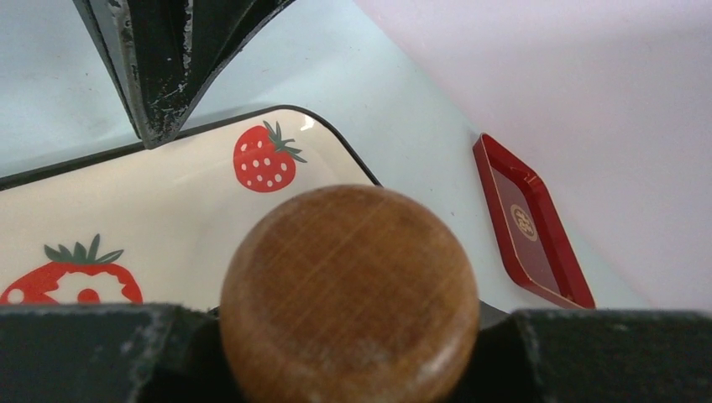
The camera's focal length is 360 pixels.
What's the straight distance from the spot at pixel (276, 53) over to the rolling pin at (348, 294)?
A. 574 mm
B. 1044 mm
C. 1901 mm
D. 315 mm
D. 315 mm

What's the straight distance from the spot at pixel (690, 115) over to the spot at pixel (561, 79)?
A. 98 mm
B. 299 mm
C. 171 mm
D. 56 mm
C. 171 mm

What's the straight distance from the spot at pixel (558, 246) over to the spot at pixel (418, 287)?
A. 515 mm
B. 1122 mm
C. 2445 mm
A. 515 mm

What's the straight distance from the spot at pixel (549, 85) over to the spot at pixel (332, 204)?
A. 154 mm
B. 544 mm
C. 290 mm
B. 544 mm

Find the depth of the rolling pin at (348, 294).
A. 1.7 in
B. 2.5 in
B. 2.5 in

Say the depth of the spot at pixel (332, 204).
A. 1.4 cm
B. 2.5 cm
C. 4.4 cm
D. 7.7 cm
D. 7.7 cm

